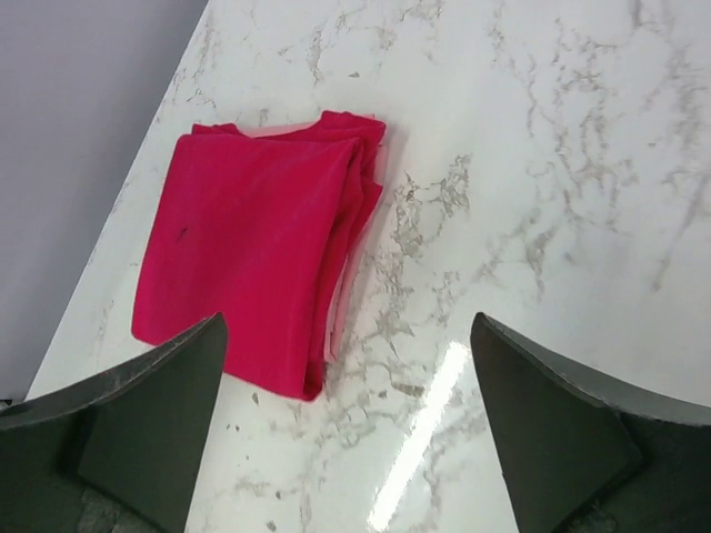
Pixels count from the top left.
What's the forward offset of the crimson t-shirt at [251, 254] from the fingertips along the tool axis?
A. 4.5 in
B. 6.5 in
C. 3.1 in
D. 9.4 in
B. 6.5 in
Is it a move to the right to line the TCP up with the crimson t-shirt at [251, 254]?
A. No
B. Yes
A. No
